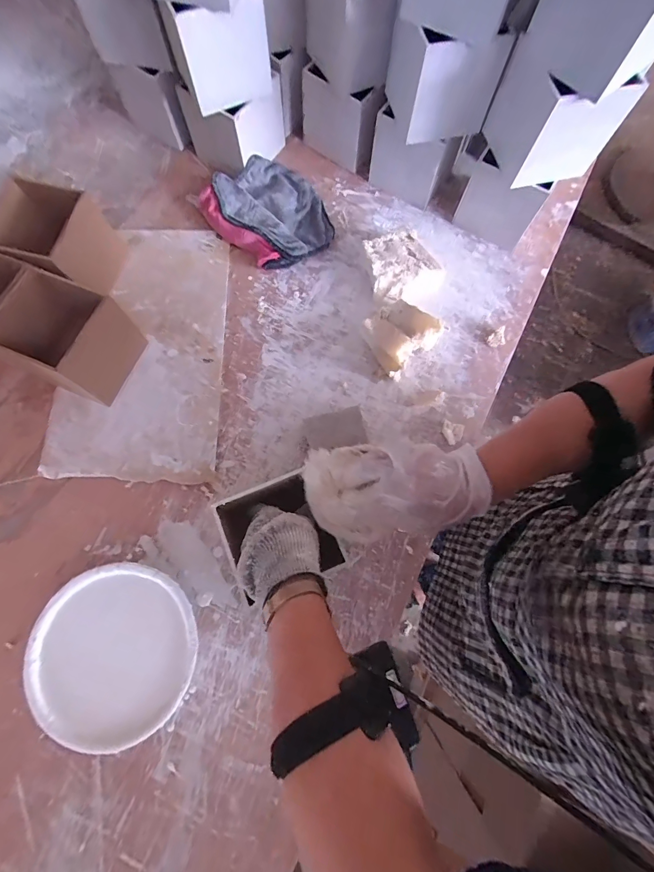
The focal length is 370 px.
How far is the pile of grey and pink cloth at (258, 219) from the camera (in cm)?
60.6
